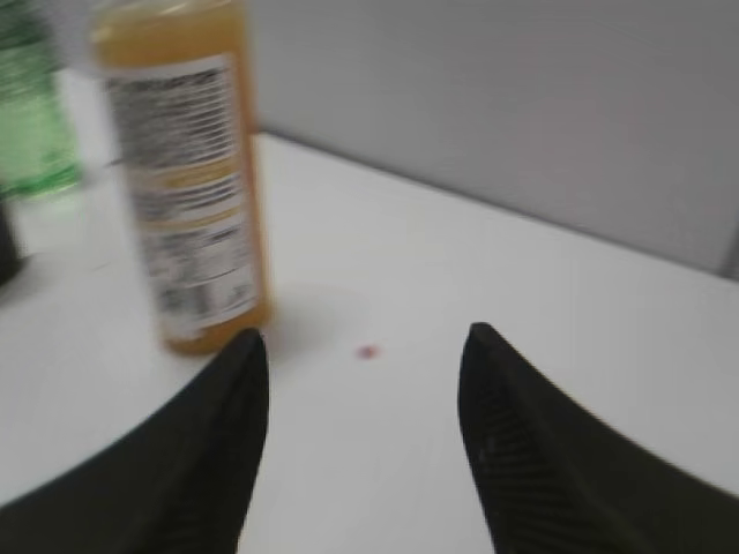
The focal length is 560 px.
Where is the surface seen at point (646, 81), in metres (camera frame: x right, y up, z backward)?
(0.116, 0.074, -0.243)

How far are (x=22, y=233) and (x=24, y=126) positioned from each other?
0.083 m

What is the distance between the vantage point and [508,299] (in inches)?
10.02

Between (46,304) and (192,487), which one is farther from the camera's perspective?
(46,304)

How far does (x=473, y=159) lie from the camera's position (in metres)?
0.322

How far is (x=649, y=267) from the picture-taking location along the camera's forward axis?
267mm

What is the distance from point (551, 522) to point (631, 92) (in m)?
0.223

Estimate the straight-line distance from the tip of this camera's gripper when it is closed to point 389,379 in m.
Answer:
0.100

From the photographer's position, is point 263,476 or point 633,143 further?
point 633,143

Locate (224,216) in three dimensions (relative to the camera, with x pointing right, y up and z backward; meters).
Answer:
(-0.057, 0.015, -0.220)

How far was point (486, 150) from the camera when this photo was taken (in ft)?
1.028

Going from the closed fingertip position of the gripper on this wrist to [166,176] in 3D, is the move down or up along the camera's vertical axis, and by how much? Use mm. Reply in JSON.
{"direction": "up", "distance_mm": 53}

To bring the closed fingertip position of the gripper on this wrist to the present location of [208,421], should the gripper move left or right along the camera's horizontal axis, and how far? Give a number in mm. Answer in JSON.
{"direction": "left", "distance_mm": 23}

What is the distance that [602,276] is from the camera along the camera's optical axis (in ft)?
0.866

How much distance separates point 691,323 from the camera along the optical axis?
232 millimetres

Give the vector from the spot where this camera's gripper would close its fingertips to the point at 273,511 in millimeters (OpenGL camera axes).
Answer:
(-29, -53, -54)

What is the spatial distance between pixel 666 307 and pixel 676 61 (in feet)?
0.332

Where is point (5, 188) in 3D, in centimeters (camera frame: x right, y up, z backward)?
(-24.7, 4.5, -38.5)

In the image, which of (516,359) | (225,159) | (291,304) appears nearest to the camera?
(516,359)

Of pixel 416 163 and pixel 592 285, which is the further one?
pixel 416 163

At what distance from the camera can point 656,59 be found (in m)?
0.236

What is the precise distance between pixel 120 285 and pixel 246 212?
100 millimetres

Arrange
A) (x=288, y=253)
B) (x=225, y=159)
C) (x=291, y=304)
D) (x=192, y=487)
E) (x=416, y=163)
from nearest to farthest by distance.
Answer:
1. (x=192, y=487)
2. (x=225, y=159)
3. (x=291, y=304)
4. (x=288, y=253)
5. (x=416, y=163)

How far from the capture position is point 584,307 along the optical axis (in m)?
0.246

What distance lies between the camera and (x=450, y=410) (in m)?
0.203

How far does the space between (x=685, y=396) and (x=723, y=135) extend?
10.8 cm

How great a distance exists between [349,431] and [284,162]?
0.254 m
